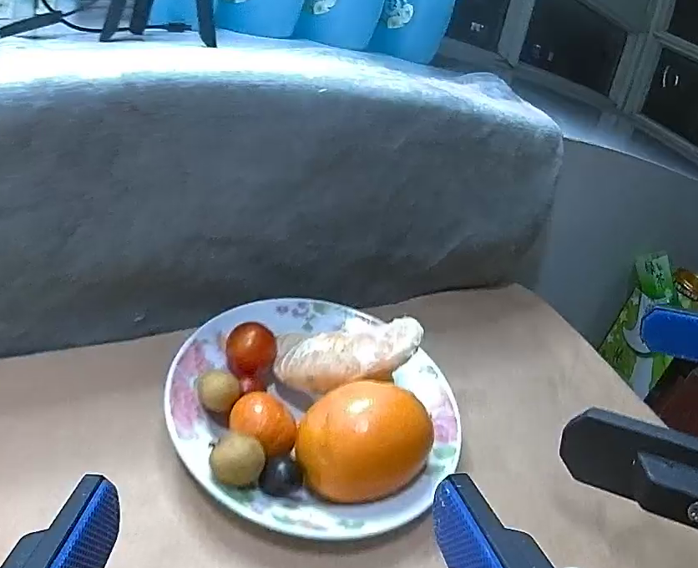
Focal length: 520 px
**Question:** Need depth of pixel (550, 129) from the camera. A rough figure will do.
**Answer:** 43 centimetres

**Question:** Nearer to camera: pixel (588, 210), or pixel (137, 474)?
**Answer:** Pixel (137, 474)

**Question:** Would you say pixel (311, 377) sits under 22 centimetres away from the camera?
**Answer:** No

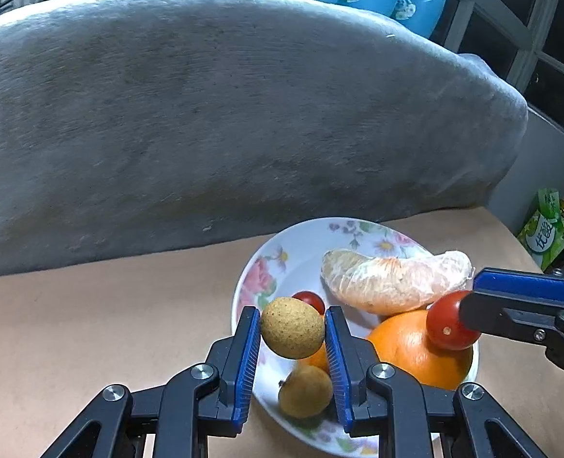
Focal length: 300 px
**Question:** Need depth of the tan round longan at (293, 335) from the camera. A rough figure will do.
**Answer:** 11 centimetres

**Question:** Nearer to camera: pixel (211, 296), or the green packet at (543, 232)?
**Answer:** Pixel (211, 296)

**Question:** Would you say pixel (224, 110) sits under 30 centimetres away from the camera?
**Answer:** Yes

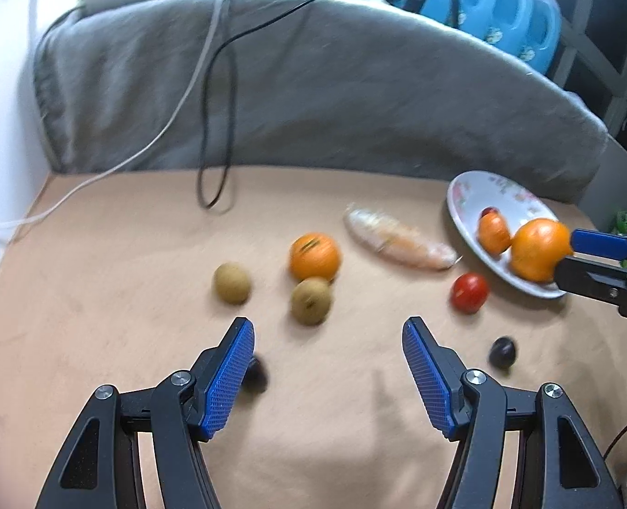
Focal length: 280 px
**Question:** Need depth of the floral white plate at (466, 200) from the camera. A rough figure will do.
**Answer:** 27 centimetres

**Question:** Nearer to camera: the grey cloth-covered cushion at (334, 95), or the dark fruit at (503, 351)?
**Answer:** The dark fruit

**Question:** Would you say the mandarin at (313, 257) sits under 25 centimetres away from the camera?
**Answer:** Yes

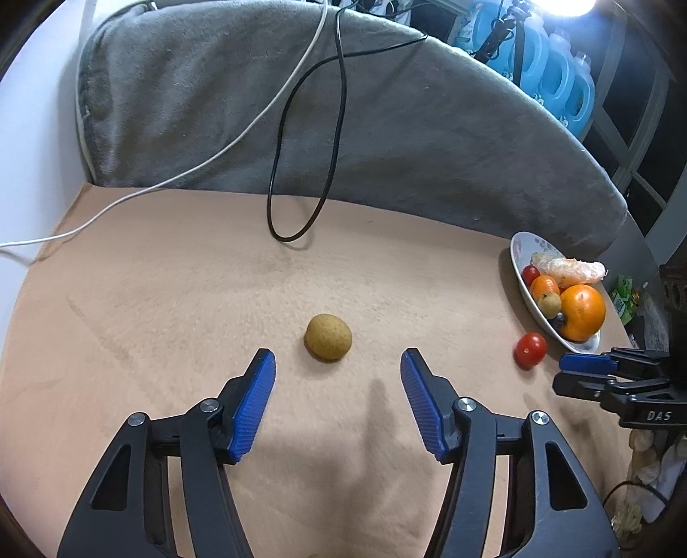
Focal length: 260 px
**Question:** Need depth of pixel (176, 290) from the camera. A rough figure will do.
**Answer:** 15 centimetres

**Question:** Nearer to camera: the grey cushioned backrest at (301, 107), or the small tan round fruit at (329, 342)?
**Answer:** The small tan round fruit

**Question:** Would you say the plate at (522, 247) sits under 50 centimetres away from the camera?
**Answer:** Yes

